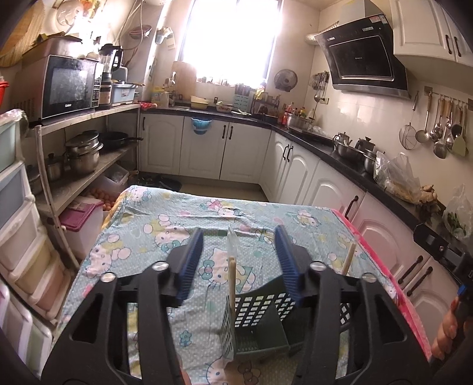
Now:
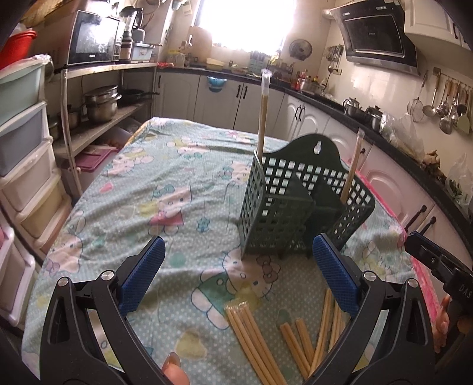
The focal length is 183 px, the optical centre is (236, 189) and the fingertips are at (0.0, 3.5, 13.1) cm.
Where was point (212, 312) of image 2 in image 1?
out of view
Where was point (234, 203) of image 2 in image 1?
[215, 311]
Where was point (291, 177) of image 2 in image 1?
[267, 307]
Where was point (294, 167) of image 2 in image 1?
[274, 297]
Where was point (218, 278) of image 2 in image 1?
out of view
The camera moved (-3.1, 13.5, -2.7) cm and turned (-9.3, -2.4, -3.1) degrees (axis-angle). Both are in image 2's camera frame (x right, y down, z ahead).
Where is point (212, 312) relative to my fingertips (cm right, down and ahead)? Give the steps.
In image 1: out of view, so can't triangulate
Depth by eye ≈ 16.7 cm
Right of the camera ≈ -2.6 cm
Down from the camera ≈ 13.5 cm
Offset = (right, down, depth) − fingertips = (-2.6, 13.5, 16.7) − (0.0, 3.5, 13.1) = (-2.6, 10.0, 3.6) cm
If I closed now, would that point be between the fingertips? no
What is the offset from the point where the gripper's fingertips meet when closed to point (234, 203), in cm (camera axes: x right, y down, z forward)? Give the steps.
In image 1: (215, 311)
Lens distortion: too large to triangulate
Depth by eye ≈ 31.8 cm
Right of the camera ≈ -0.3 cm
Down from the camera ≈ 2.6 cm
Offset = (right, down, depth) − fingertips = (-0.3, 2.6, 31.8) − (0.0, 3.5, 13.1) = (-0.3, -0.9, 18.7) cm
If I closed now, would that point be between the fingertips? no
